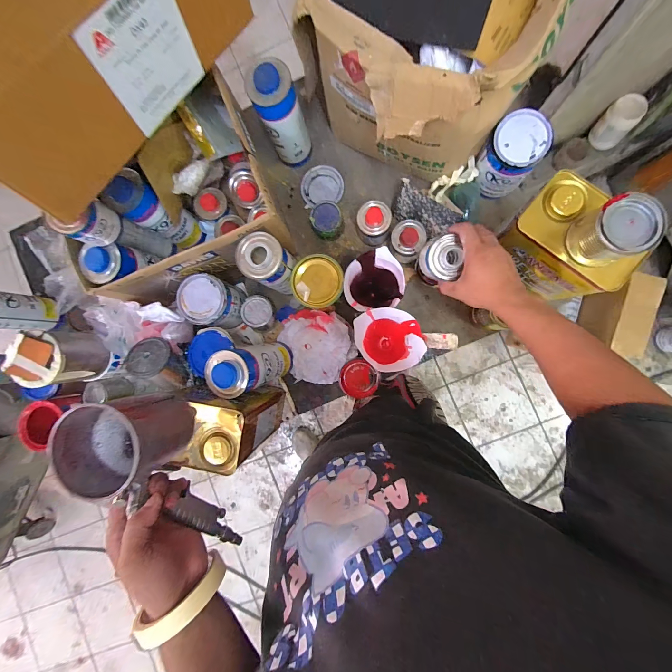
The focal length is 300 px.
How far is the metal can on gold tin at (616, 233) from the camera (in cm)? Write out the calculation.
Edges: (565, 243), (667, 216)
Physical size ≈ 13.6 cm
Size in the image = √((667 − 565)² + (243 − 216)²) = 106 px
Depth = focal length × physical size / size in the image = 300 × 13.6 / 106 = 38.5 cm
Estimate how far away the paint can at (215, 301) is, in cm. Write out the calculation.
Edges: (176, 297), (245, 297)
Physical size ≈ 15.5 cm
Size in the image = 245 − 176 = 69 px
Depth = focal length × physical size / size in the image = 300 × 15.5 / 69 = 67.4 cm
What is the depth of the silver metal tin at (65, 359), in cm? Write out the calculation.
Edges: (1, 363), (116, 360)
Physical size ≈ 22.1 cm
Size in the image = √((116 − 1)² + (363 − 360)²) = 115 px
Depth = focal length × physical size / size in the image = 300 × 22.1 / 115 = 57.7 cm
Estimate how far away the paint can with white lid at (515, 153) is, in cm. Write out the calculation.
Edges: (546, 117), (480, 193)
Physical size ≈ 19.8 cm
Size in the image = √((546 − 480)² + (193 − 117)²) = 101 px
Depth = focal length × physical size / size in the image = 300 × 19.8 / 101 = 58.8 cm
